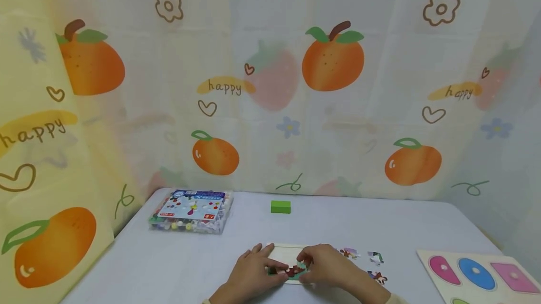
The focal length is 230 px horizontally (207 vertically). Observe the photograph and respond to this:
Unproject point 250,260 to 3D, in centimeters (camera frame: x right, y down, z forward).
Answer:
(-4.5, 26.7, 50.9)

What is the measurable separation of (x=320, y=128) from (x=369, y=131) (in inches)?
5.61

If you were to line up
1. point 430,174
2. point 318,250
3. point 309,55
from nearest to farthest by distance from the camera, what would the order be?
point 318,250 < point 309,55 < point 430,174

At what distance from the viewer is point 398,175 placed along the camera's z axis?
737mm

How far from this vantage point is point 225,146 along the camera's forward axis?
706 mm

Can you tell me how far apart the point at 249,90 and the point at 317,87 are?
0.571 ft

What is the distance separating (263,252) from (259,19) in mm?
601

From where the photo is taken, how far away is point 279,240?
63.6 centimetres

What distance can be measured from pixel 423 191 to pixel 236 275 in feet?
2.139

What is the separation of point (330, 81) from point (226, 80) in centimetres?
26.7

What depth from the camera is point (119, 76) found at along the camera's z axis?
55.0 cm

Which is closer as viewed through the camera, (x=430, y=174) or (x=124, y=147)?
(x=124, y=147)

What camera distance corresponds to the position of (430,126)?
641 millimetres

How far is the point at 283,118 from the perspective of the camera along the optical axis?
2.091 feet

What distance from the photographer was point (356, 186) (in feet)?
2.529

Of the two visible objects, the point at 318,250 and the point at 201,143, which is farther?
the point at 201,143

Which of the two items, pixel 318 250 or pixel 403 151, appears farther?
pixel 403 151

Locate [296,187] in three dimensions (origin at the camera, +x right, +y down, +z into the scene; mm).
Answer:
(85, 132, 773)

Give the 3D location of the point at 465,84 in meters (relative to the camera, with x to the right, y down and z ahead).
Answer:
(0.488, -0.189, 0.586)

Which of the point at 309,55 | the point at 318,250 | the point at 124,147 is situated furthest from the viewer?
the point at 124,147

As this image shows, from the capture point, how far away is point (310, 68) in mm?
563

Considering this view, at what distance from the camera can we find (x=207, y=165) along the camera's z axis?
0.759 meters

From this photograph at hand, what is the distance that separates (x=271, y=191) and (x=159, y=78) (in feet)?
1.646
